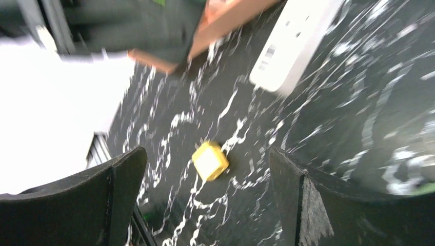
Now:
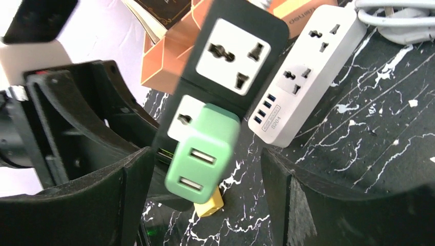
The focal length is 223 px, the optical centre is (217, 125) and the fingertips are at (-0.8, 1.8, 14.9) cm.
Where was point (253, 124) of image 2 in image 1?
[256, 75]
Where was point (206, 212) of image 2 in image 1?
[212, 175]
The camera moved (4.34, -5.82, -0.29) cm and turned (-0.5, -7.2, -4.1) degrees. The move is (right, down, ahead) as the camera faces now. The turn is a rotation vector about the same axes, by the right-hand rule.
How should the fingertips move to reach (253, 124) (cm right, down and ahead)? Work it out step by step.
Same point in image 1: (256, 75)
Lens distortion: small
Without the rotation = (256, 75) rotated by (0.5, 7.2, 4.1) degrees = (289, 75)
Disparity in y = 75 − 124 = -49 px
Pixels from centre = 75 − 125 = -50 px
Depth = (focal length × move down − pixels from centre × move ahead) ÷ disparity = (223 × (-5.82) − (-50) × (-0.29)) ÷ (-49) = (-1297.86 − 14.5) ÷ (-49) = -1312.36 ÷ (-49) = 26.8 cm
Right of the camera = (x − centre x) × depth ÷ focal length = (253 − 217) × 26.8 ÷ 223 = 4.3 cm
Down from the camera = (y − centre y) × depth ÷ focal length = (124 − 125) × 26.8 ÷ 223 = -0.1 cm
From the fingertips = (right, down, depth) − fingertips = (4.3, -0.1, 26.8) − (-0.8, 1.8, 14.9) = (5.1, -1.9, 11.9) cm
Between the fingers? no
